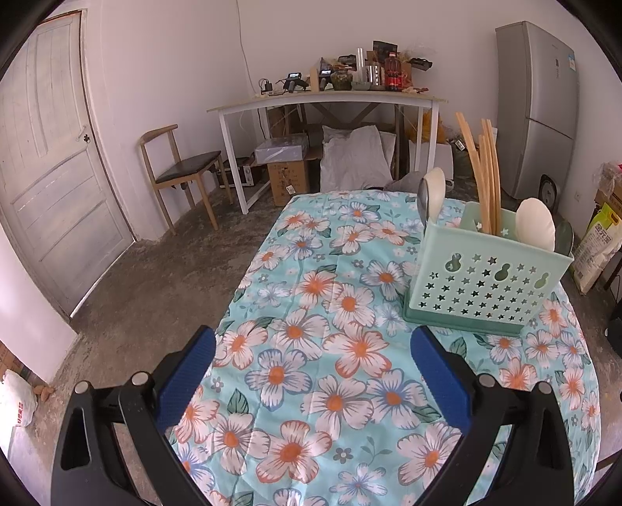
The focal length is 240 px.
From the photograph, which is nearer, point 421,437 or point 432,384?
point 432,384

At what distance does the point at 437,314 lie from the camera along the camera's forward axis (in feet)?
0.81

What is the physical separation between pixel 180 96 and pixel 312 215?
66.79 inches

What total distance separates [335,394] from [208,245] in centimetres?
124.8

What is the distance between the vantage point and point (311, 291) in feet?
0.99

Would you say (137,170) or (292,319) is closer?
(292,319)

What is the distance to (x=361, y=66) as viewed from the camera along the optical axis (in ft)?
3.74

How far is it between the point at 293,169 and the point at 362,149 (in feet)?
1.59

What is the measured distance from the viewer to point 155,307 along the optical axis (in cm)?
94.2

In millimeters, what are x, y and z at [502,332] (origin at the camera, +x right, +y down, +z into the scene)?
(247, 99, 226)

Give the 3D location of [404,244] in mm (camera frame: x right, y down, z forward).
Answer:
(144, -13, 353)

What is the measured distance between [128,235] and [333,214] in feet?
5.33

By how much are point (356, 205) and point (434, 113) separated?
793mm

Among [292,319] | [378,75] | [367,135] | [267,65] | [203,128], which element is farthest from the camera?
[267,65]

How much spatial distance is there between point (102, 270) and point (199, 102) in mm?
1453

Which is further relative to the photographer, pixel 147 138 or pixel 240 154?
pixel 240 154

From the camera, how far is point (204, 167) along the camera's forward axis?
1224 mm

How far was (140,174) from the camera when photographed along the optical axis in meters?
1.20

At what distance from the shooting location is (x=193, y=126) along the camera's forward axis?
1.53m

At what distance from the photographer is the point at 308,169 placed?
1.44 metres

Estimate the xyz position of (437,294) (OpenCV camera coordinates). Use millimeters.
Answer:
(136, 44, 233)

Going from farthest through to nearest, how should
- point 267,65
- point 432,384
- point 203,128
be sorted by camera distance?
point 267,65, point 203,128, point 432,384

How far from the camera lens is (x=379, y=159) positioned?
1.49m
